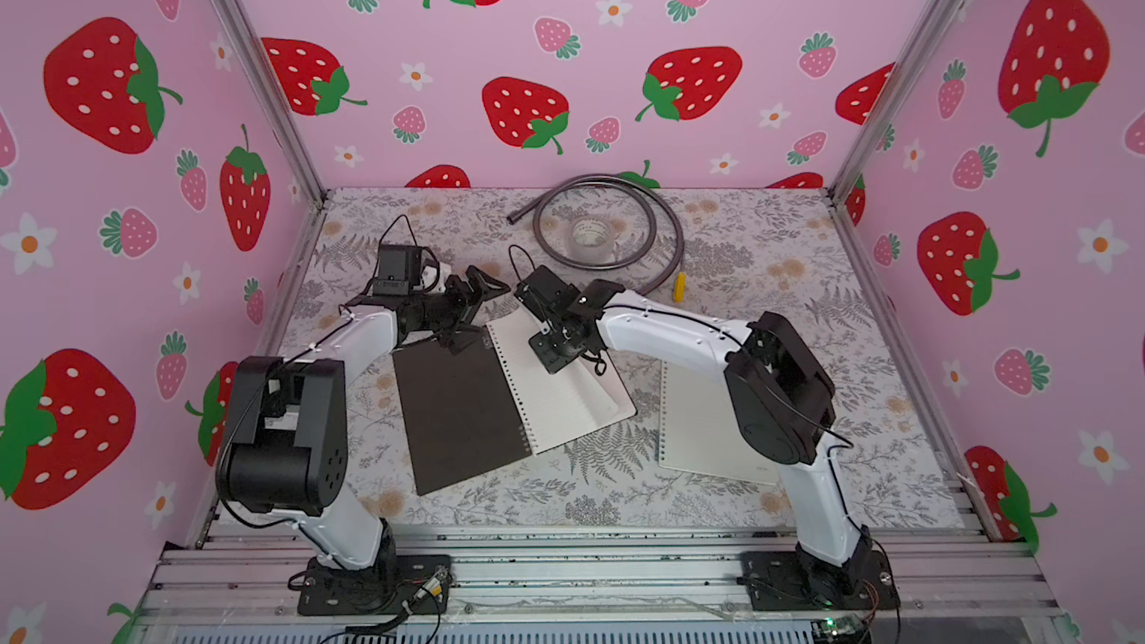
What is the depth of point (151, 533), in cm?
76.5
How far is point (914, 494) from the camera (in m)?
0.832
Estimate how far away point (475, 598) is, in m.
0.752
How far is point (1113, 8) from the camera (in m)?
0.684
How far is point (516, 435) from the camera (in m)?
0.890
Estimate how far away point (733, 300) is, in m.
1.062
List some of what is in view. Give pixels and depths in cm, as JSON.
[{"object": "aluminium rail frame", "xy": [518, 592], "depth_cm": 75.7}, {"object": "clear tape roll", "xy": [590, 237], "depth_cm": 115.7}]
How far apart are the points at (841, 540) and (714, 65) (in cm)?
79.9
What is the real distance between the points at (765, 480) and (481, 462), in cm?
43.9
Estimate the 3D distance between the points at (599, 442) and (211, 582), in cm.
58.7
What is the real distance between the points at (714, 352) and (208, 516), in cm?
81.3
